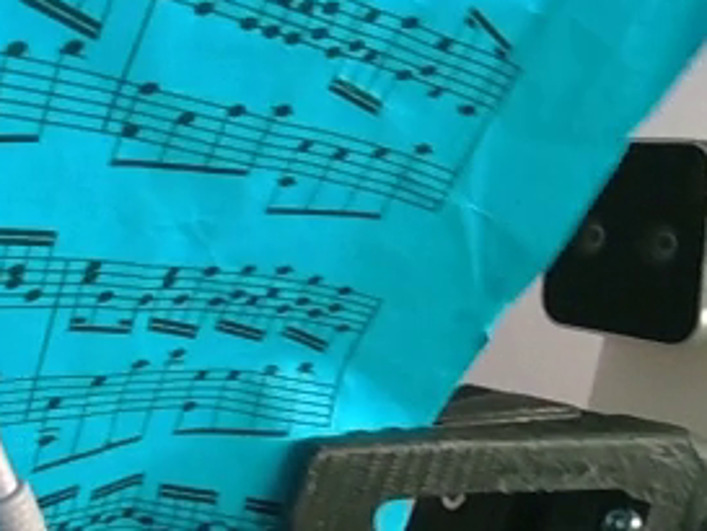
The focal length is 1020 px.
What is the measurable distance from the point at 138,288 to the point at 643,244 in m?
0.118

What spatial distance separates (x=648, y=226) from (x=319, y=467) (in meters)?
0.097

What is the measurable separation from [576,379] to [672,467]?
1.442ft

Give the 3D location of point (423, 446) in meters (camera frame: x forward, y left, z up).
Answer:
(0.154, -0.011, -0.028)

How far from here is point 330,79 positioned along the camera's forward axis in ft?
0.417

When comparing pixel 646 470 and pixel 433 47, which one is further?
pixel 646 470

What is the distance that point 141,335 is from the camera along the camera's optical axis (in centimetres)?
12.9

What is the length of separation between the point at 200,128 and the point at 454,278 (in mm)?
47

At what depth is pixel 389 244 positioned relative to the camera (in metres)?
0.143

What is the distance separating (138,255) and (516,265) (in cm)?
5.7

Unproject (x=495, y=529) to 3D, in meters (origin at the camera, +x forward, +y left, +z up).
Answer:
(0.185, -0.026, -0.049)

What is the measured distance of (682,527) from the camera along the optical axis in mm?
174

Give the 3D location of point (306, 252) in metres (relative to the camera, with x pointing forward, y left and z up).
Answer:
(0.136, 0.006, 0.001)

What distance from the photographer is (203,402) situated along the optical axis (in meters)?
0.137

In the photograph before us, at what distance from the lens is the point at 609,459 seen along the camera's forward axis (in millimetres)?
168

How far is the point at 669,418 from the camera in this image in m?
0.212

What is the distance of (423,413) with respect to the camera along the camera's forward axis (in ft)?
0.519

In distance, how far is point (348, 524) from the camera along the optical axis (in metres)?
0.147

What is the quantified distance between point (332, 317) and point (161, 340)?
0.025 meters
